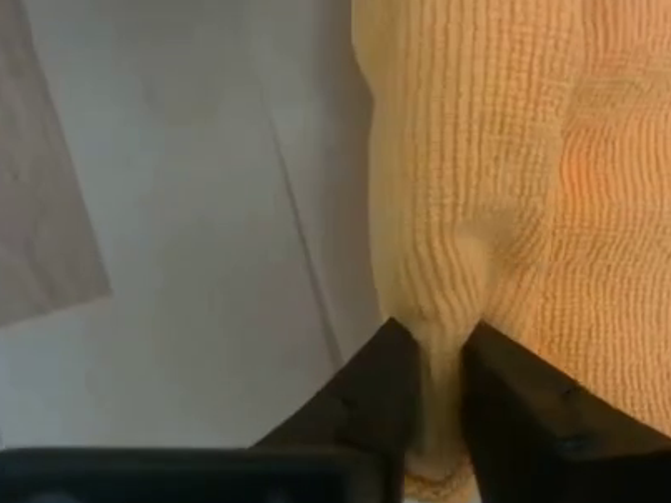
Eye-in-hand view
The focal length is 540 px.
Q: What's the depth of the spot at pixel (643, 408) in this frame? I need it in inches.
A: 4.7 inches.
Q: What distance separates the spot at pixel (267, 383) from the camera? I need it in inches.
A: 4.9 inches.
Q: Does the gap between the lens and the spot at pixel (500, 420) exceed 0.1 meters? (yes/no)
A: No.
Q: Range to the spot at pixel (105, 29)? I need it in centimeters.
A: 12.1 centimeters.
